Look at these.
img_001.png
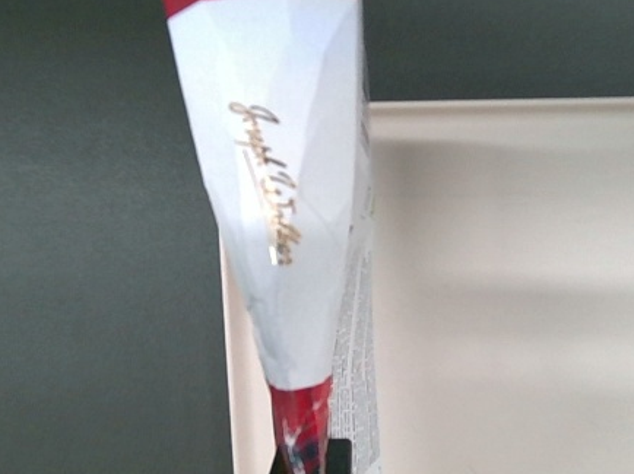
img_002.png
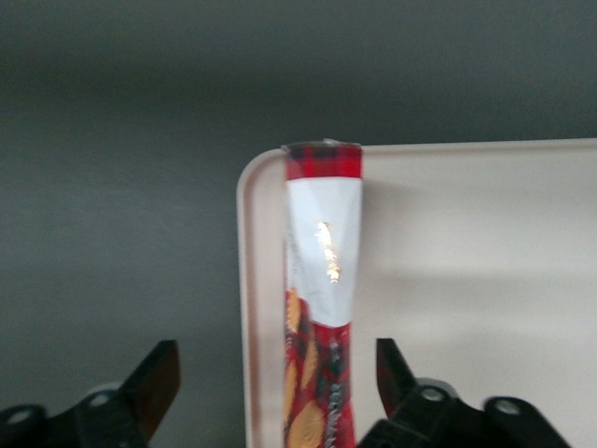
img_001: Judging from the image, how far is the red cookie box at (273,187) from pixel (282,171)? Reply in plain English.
It's about 0.3 centimeters.
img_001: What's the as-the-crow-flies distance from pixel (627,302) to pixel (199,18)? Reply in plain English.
Roughly 28.8 centimeters.
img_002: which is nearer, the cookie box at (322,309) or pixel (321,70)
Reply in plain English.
Closer: the cookie box at (322,309)
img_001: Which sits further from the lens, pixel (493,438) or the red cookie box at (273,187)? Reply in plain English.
It would be pixel (493,438).
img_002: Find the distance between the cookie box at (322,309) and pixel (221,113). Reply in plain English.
I get 18.8 centimeters.
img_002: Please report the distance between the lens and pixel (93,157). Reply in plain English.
About 29.0 centimeters from the camera.
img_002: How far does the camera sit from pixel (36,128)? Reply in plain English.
Roughly 29.0 centimeters from the viewpoint.
